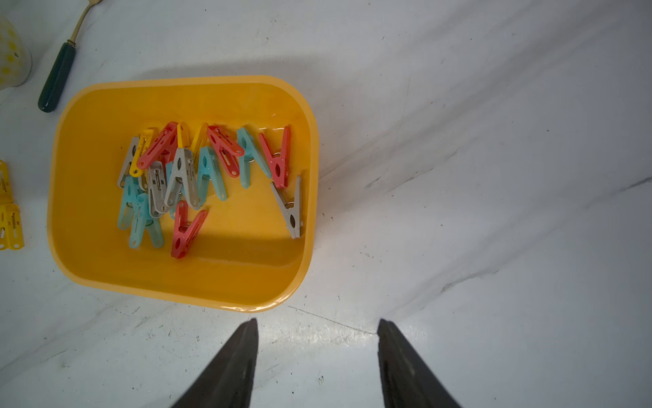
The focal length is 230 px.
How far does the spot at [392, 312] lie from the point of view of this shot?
I'd estimate 21.0 centimetres.

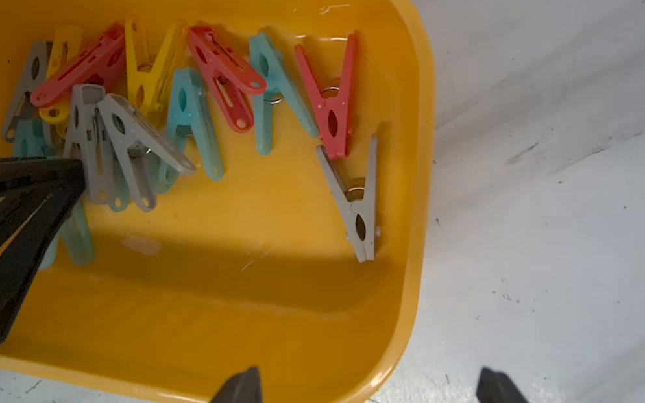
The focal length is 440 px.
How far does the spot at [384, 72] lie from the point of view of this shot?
I'd estimate 21.0 centimetres.

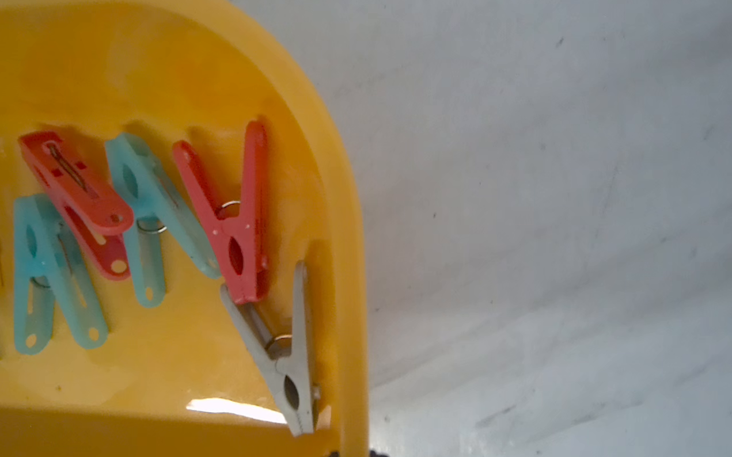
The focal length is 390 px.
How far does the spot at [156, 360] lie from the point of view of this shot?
I'd estimate 14.4 centimetres.

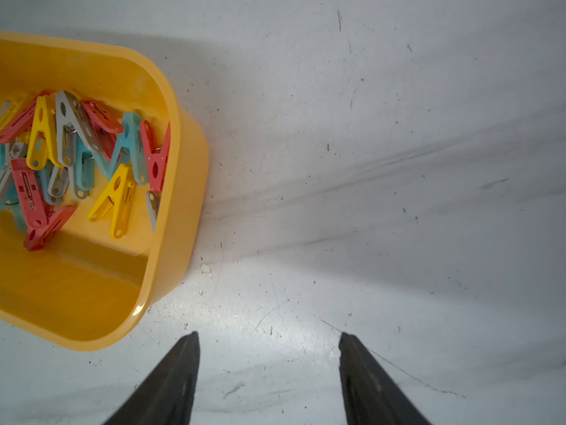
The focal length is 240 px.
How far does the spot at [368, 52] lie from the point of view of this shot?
I'd estimate 17.2 centimetres.

